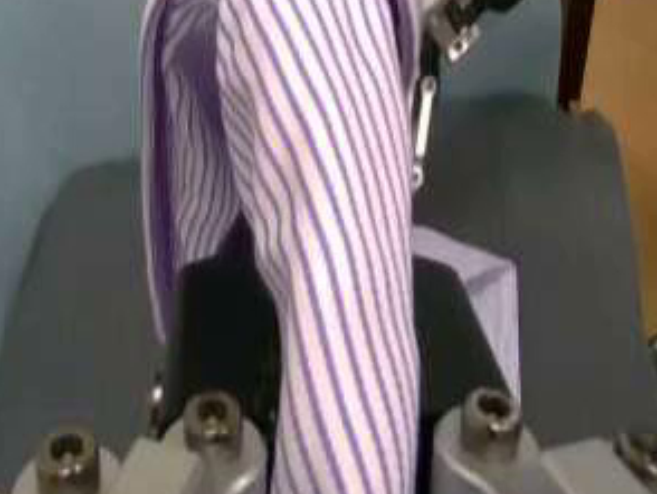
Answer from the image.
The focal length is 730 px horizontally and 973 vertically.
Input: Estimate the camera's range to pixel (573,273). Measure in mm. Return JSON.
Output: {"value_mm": 691}
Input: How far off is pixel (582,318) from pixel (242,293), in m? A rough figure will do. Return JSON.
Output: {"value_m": 0.60}
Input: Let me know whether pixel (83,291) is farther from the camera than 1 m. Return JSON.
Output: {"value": false}
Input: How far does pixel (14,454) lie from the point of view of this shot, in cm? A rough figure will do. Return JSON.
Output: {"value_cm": 62}
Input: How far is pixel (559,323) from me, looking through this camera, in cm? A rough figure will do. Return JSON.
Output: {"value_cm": 67}
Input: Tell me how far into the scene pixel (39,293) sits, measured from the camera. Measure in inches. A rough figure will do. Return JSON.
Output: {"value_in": 28}
